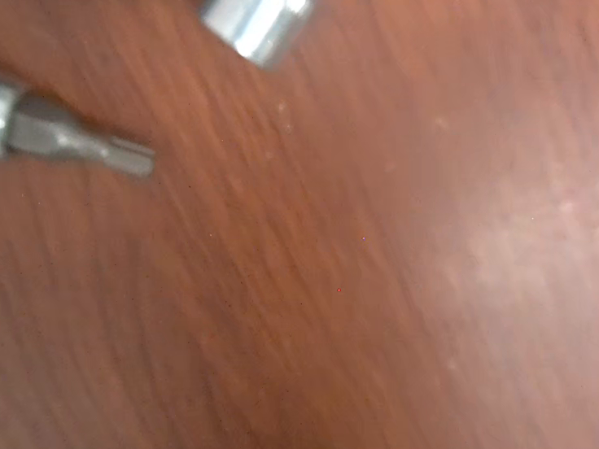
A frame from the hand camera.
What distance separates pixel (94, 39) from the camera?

7.2 cm.

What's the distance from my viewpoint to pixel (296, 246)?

8.0 cm.

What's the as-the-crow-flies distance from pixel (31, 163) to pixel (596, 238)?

8.2 cm.

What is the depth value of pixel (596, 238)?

7.9 cm.

